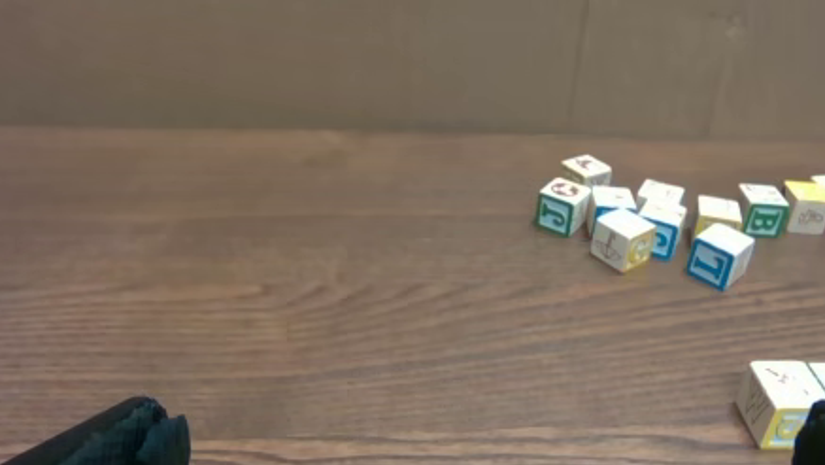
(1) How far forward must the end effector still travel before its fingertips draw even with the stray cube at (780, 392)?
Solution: ~15.5 cm
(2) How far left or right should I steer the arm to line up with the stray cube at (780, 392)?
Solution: 14.9 cm to the right
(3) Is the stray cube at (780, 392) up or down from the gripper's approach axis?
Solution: down
